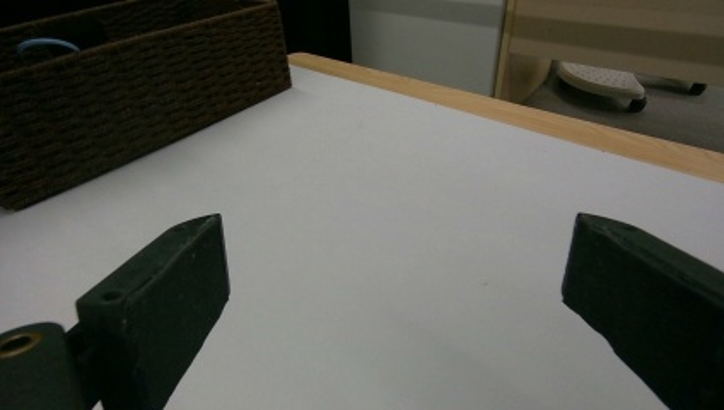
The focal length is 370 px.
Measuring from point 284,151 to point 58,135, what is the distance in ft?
0.739

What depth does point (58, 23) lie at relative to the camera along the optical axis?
52.6 centimetres

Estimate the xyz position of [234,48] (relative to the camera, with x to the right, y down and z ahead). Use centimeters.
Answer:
(-16.1, -20.1, 47.2)

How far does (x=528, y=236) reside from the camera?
0.293 m

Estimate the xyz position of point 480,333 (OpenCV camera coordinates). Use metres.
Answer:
(0.076, 0.081, 0.234)

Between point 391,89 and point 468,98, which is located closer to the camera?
point 468,98

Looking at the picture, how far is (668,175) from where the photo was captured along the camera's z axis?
33.6cm

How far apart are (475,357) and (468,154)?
0.736 feet

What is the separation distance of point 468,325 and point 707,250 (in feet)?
0.626

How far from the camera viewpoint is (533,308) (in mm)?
244

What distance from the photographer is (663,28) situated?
3.416 feet

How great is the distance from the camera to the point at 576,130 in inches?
17.14

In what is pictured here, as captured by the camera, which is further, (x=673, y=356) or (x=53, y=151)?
(x=53, y=151)

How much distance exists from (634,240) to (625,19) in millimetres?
1357

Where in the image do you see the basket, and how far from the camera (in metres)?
(128, 77), 0.397 metres

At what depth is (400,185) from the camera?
14.07 inches

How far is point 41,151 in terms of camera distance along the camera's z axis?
0.369m

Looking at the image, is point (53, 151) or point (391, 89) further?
point (391, 89)
